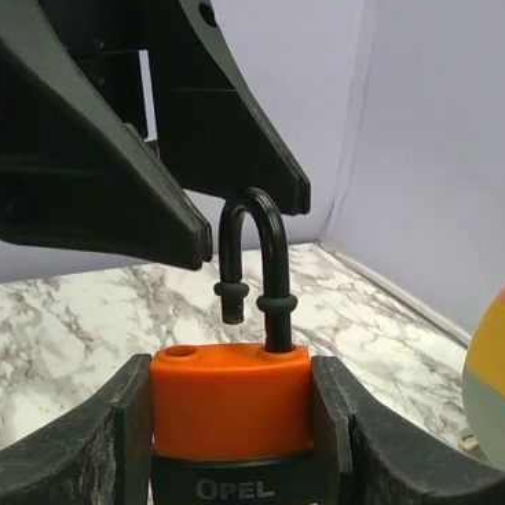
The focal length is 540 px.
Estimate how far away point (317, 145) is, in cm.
93.8
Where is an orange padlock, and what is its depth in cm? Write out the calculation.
Position in the image: (233, 402)
Endpoints: (155, 355), (307, 350)
Apparent size = √((307 − 155)² + (355 − 350)²) = 152 px
Physical size ≈ 3.9 cm
Depth = focal length × physical size / apparent size = 540 × 3.9 / 152 = 13.9 cm
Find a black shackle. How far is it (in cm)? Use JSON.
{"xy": [275, 303], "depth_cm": 13.6}
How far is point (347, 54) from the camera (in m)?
0.883
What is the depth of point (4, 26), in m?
0.134
